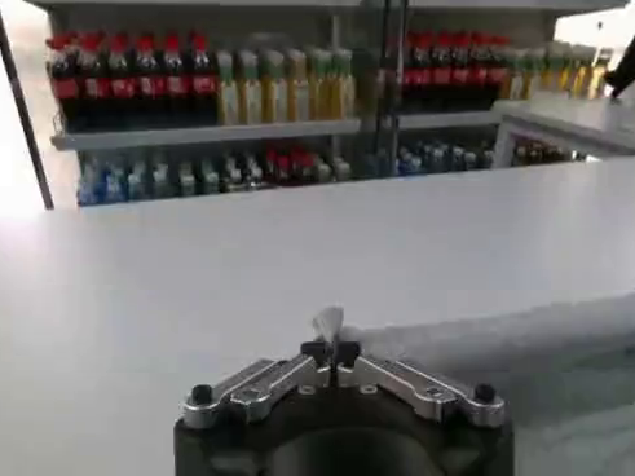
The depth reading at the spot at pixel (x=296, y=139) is 1.5 meters.
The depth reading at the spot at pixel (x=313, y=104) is 1.3 meters.
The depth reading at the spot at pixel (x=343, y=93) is 1.3 meters.
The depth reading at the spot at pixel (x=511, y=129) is 1.3 meters.
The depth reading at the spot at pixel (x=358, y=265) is 0.4 meters.
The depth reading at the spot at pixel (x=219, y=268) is 0.4 meters.
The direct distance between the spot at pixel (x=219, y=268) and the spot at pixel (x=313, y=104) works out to 1.0 meters.
